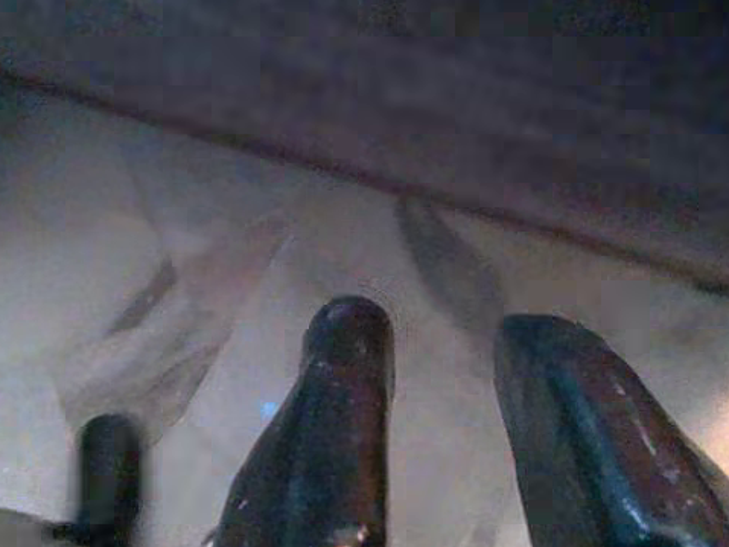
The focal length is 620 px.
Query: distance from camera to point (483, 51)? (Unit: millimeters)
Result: 263 mm.
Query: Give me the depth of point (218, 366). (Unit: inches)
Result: 25.2 in.
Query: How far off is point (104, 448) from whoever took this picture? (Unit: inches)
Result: 24.0 in.
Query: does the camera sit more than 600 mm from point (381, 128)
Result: No.
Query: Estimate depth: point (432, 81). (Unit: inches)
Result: 11.0 in.
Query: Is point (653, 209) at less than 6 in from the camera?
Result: No.
